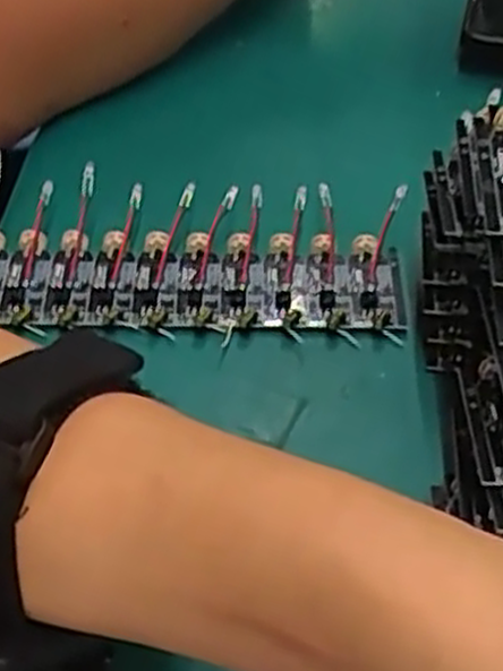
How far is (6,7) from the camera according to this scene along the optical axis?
1.250 ft

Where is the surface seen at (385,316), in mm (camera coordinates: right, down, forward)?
(48, -7, 327)

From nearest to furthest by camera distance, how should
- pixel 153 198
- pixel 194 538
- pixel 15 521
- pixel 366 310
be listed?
pixel 194 538
pixel 15 521
pixel 366 310
pixel 153 198

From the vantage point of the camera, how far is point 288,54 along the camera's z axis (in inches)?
19.18

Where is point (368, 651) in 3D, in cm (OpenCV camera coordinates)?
(1.8, 4.7, 13.4)

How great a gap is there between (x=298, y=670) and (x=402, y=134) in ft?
1.131

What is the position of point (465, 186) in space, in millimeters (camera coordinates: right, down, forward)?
(67, -47, 290)

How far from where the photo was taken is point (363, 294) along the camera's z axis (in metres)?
0.334

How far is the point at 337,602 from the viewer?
0.458 feet

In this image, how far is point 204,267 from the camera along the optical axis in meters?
0.343

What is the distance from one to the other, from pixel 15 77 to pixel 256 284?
0.146m

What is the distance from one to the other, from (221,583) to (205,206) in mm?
223

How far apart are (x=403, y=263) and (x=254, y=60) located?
18.3 cm

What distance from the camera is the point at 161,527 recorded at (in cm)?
16.7

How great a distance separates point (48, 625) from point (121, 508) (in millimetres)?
40

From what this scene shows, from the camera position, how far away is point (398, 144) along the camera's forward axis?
45.3cm

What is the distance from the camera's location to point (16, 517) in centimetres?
18.3

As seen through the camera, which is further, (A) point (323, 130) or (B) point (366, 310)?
(A) point (323, 130)

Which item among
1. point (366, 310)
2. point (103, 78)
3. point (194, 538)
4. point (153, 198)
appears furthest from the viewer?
point (103, 78)

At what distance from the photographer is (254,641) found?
0.160 m

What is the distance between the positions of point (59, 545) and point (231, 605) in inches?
1.62

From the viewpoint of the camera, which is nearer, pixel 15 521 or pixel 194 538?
pixel 194 538

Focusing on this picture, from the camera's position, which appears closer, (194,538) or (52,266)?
(194,538)
